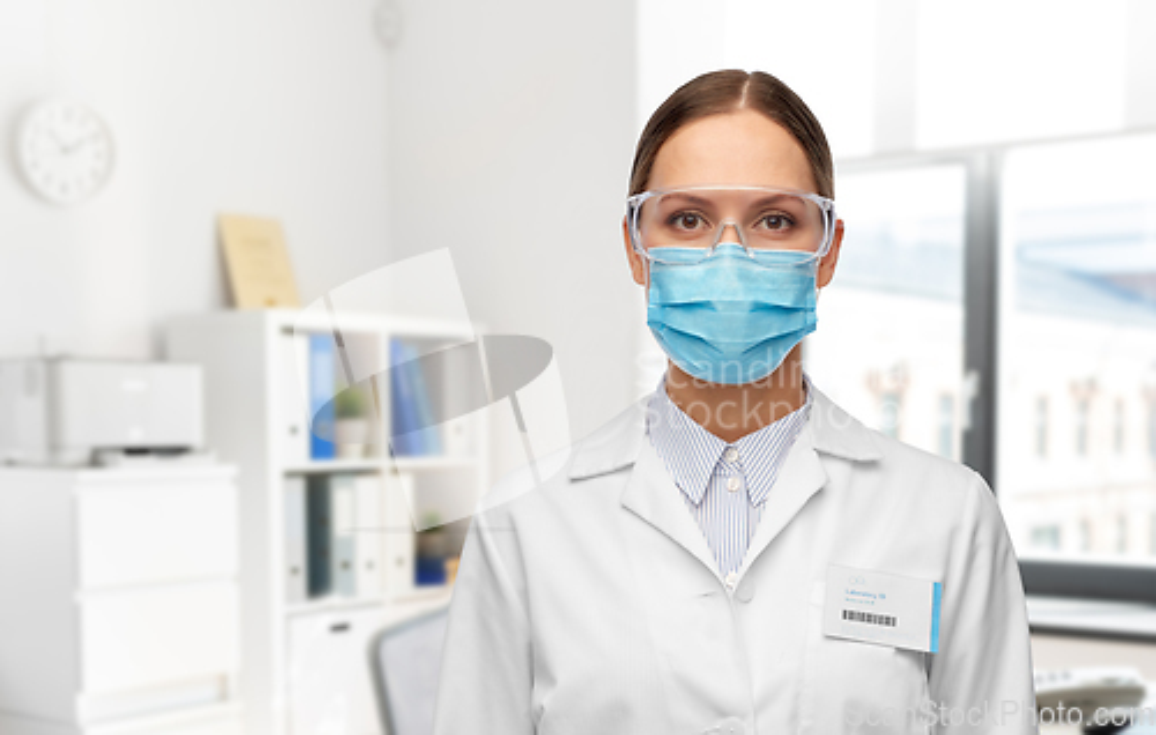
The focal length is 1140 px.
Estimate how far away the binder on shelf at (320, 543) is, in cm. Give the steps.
Edges: (318, 474), (319, 596)
True span ≈ 34.6 cm
Apparent span = sqrt((319 - 318)^2 + (596 - 474)^2) = 122 px
Depth = focal length * true span / apparent span = 1140 * 34.6 / 122 = 323.3 cm
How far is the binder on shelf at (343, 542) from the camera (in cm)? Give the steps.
Edges: (342, 475), (343, 596)
True span ≈ 34.3 cm
Apparent span = sqrt((343 - 342)^2 + (596 - 475)^2) = 121 px
Depth = focal length * true span / apparent span = 1140 * 34.3 / 121 = 323.2 cm
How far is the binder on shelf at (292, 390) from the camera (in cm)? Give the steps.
Edges: (294, 333), (294, 464)
True span ≈ 35.6 cm
Apparent span = 464 - 333 = 131 px
Depth = focal length * true span / apparent span = 1140 * 35.6 / 131 = 309.8 cm
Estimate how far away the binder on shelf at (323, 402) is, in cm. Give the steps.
Edges: (321, 334), (321, 459)
True span ≈ 30.4 cm
Apparent span = 459 - 334 = 125 px
Depth = focal length * true span / apparent span = 1140 * 30.4 / 125 = 277.2 cm
